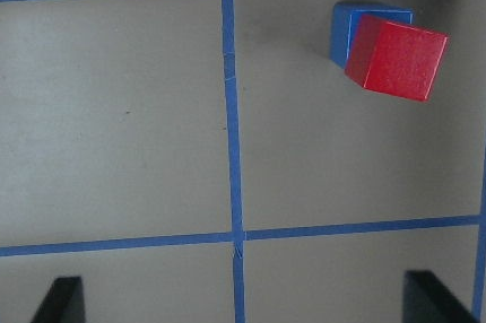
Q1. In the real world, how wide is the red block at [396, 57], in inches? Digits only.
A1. 2.4

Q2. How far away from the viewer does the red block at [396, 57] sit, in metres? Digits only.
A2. 0.364

